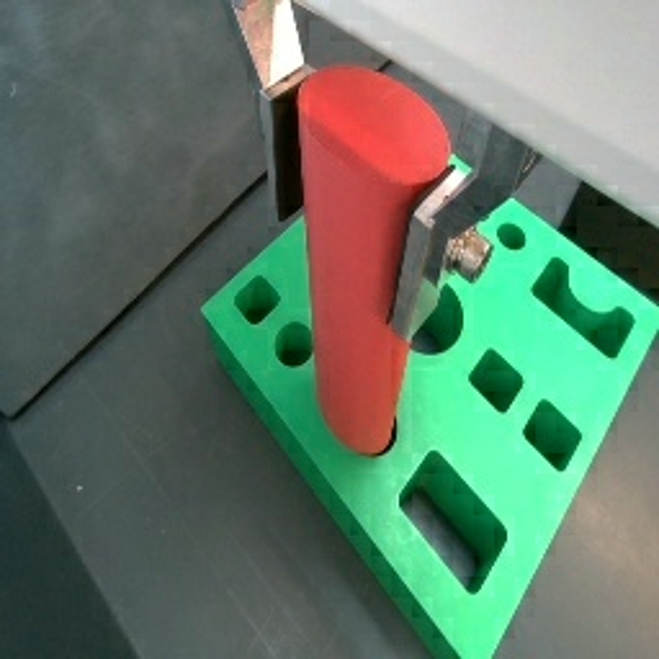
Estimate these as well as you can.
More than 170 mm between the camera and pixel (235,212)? Yes.
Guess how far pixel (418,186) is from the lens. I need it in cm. The camera is 11.3 cm from pixel (418,186).
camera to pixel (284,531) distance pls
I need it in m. I'd estimate 0.265 m.
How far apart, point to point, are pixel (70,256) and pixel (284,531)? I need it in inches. Estimated: 9.1 in.
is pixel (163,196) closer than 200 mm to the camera No.
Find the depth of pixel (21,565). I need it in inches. Pixel (21,565) sits about 8.3 in away.
